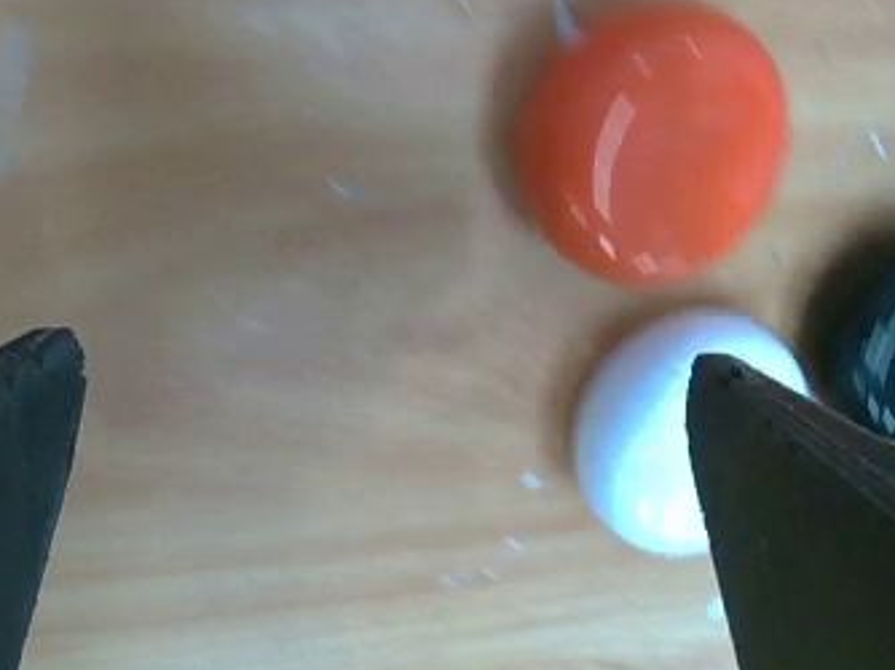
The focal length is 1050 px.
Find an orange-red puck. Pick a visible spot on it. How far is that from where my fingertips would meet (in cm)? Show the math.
Where the fingertips would meet: at (375, 370), depth ≈ 14.9 cm
Orange-red puck: at (652, 129), depth ≈ 16.8 cm
Forward = object depth − fingertip depth = 16.8 − 14.9 = 1.9 cm
Right of the fingertips ≈ 4.4 cm
Down from the fingertips ≈ -3.6 cm
Distance = √(forward² + right² + down²) = √(1.9² + 4.4² + (-3.6)²) = 6.0 cm
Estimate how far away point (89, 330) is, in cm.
16.4
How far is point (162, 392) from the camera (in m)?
0.172
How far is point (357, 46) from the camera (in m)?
0.166
